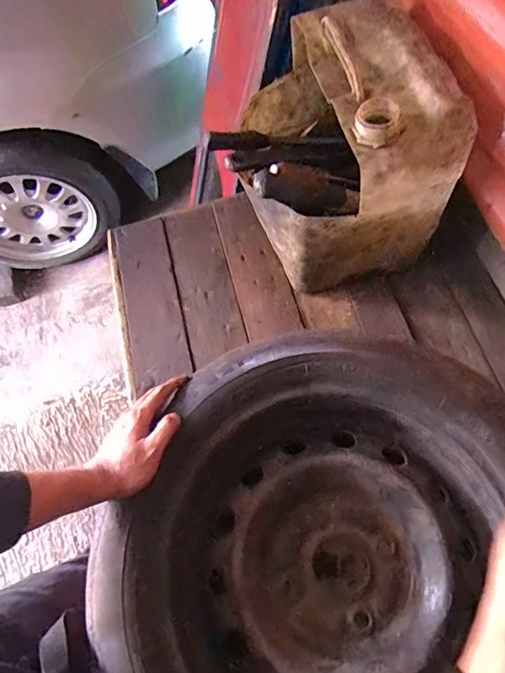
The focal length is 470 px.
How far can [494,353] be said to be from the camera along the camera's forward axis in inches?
29.23

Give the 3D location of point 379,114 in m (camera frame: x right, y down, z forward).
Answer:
(0.150, -0.262, 0.551)

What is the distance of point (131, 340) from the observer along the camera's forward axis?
30.69 inches

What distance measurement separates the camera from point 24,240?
1.59m

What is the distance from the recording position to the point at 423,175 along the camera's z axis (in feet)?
1.91

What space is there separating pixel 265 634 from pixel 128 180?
1.36 metres

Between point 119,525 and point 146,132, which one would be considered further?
point 146,132

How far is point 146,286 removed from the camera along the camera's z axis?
0.84 m

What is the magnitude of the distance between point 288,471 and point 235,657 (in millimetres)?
194

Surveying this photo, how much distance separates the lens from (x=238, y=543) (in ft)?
1.76

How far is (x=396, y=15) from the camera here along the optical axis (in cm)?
63.1

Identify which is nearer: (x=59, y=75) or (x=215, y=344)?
(x=215, y=344)

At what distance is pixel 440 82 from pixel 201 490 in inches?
22.06

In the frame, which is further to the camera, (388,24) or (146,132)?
(146,132)

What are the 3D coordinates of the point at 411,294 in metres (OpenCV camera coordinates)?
(0.262, -0.069, 0.775)

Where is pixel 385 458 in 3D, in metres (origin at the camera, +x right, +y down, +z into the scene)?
(0.159, 0.146, 0.565)

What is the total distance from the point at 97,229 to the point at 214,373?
4.134 feet

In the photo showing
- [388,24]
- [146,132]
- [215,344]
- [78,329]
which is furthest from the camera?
[78,329]

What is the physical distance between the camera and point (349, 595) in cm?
51.6

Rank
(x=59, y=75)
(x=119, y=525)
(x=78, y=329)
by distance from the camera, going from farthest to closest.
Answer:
1. (x=78, y=329)
2. (x=59, y=75)
3. (x=119, y=525)

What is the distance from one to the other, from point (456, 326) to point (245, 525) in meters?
0.47

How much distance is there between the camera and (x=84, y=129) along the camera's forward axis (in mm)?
1280

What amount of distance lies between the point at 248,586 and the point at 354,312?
44.4 cm
